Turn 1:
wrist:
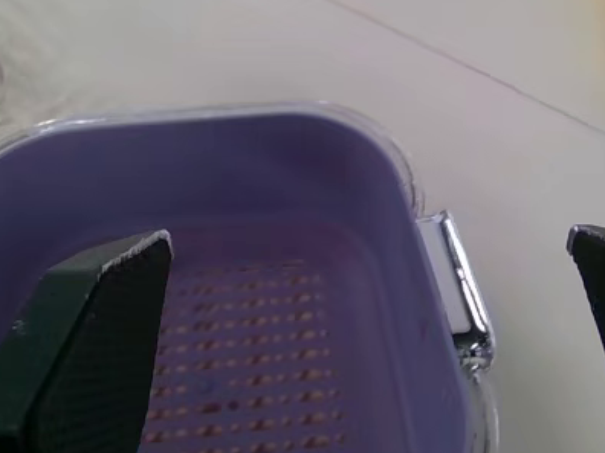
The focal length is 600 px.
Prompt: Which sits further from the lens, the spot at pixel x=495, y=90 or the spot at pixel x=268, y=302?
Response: spot at pixel x=495, y=90

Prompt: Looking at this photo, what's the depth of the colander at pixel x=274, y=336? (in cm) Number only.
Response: 22.5

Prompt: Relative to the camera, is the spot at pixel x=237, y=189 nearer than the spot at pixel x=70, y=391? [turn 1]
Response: No

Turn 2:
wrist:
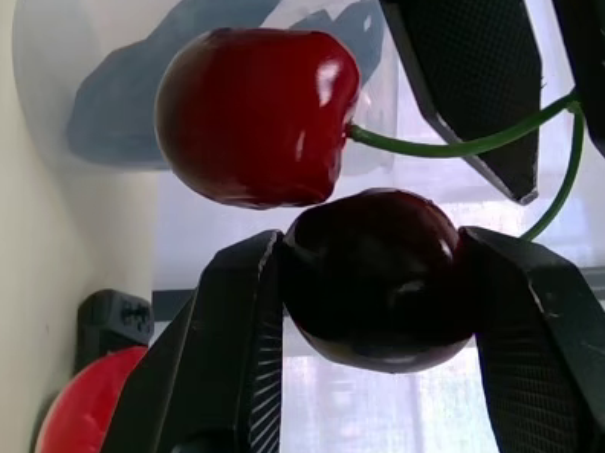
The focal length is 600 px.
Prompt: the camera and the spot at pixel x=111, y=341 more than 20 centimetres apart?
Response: Yes

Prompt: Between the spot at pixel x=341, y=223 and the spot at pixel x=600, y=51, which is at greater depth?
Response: spot at pixel x=341, y=223

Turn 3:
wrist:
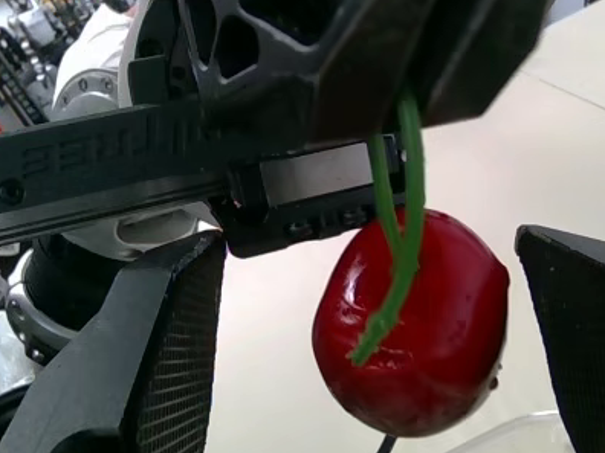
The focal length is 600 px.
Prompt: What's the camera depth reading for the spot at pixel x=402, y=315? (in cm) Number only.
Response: 8.2

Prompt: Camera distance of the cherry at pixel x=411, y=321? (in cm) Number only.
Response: 8.2

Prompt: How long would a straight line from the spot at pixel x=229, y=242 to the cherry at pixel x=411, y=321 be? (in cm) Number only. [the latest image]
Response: 3.8

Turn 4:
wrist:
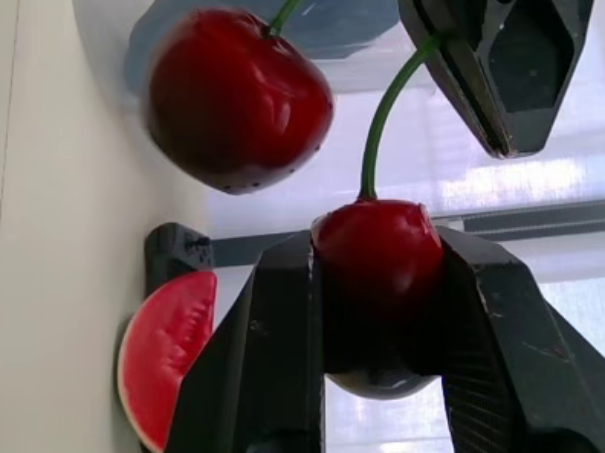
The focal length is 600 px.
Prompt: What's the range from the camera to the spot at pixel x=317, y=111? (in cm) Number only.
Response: 10.0

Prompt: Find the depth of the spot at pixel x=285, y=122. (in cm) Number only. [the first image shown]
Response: 20.1

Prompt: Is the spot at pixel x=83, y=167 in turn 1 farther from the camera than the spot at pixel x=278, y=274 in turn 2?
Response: Yes

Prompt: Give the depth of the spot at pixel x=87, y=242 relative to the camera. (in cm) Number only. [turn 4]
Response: 40.0

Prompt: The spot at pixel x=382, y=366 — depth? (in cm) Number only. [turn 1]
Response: 20.7

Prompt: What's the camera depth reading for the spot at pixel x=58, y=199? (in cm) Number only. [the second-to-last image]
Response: 9.8

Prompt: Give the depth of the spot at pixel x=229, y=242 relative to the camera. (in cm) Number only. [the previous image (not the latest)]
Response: 10.6

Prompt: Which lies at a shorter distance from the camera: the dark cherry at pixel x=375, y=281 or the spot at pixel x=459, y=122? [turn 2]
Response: dark cherry at pixel x=375, y=281

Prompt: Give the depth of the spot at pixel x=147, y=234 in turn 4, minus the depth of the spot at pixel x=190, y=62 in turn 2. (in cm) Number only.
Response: 41.0

